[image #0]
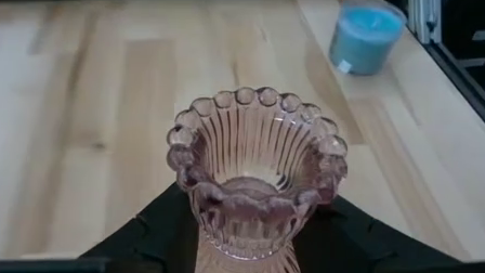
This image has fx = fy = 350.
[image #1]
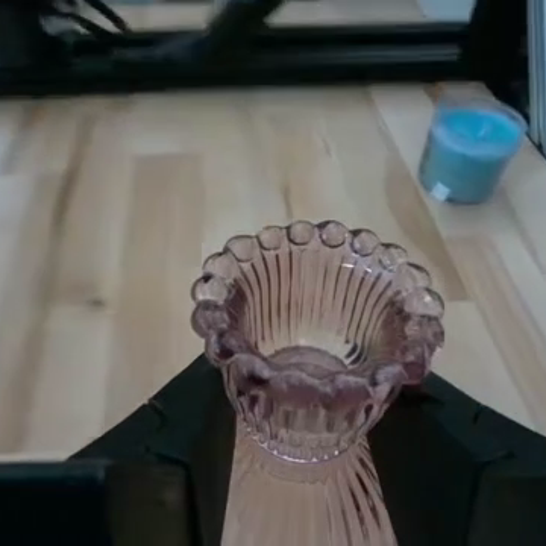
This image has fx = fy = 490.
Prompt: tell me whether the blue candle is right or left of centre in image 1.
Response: right

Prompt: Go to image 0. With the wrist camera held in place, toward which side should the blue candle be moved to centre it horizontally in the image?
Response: left

